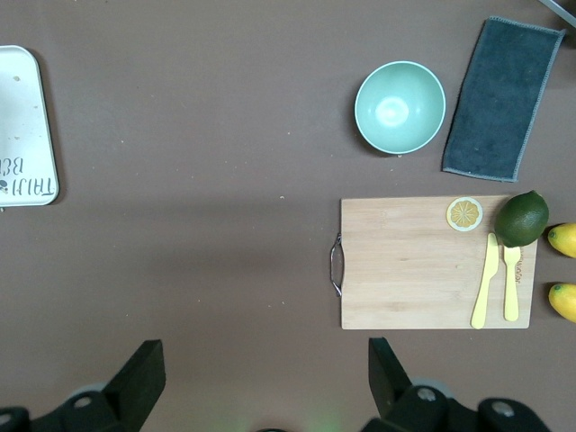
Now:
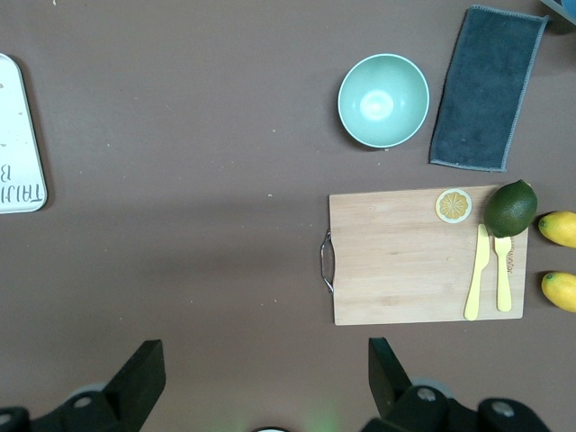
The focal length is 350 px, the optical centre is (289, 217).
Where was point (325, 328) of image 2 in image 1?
[332, 331]
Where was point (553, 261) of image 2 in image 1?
[562, 272]
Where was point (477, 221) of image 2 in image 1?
[487, 230]
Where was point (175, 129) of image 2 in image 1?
[189, 128]
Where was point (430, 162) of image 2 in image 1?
[443, 170]
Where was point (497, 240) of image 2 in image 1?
[506, 250]
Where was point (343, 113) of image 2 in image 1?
[359, 118]
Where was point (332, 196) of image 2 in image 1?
[344, 200]
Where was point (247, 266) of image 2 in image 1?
[256, 267]
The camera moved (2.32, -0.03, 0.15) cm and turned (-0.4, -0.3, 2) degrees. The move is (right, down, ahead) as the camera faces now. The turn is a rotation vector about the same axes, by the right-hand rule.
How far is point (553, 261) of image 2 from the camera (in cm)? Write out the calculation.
Same point in image 1: (562, 272)
Lens distortion: small
Without the rotation = (562, 272) rotated by (0.4, 0.3, -2) degrees = (566, 260)
Parallax in x = 566 - 553 = 13 px
Pixels from centre = 566 - 289 = 277 px
Depth = (focal length * move right - pixels from centre * move ahead) / parallax = (350 * 2.32 - 277 * 0.15) / 13 = (812 - 41.55) / 13 = 770.45 / 13 = 59.3 cm
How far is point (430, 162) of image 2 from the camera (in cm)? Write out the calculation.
Same point in image 1: (443, 170)
Lens distortion: small
Without the rotation = (443, 170) rotated by (0.4, 0.3, -2) degrees = (444, 162)
Parallax in x = 444 - 430 = 14 px
Pixels from centre = 444 - 289 = 155 px
Depth = (focal length * move right - pixels from centre * move ahead) / parallax = (350 * 2.32 - 155 * 0.15) / 14 = (812 - 23.25) / 14 = 788.75 / 14 = 56.3 cm
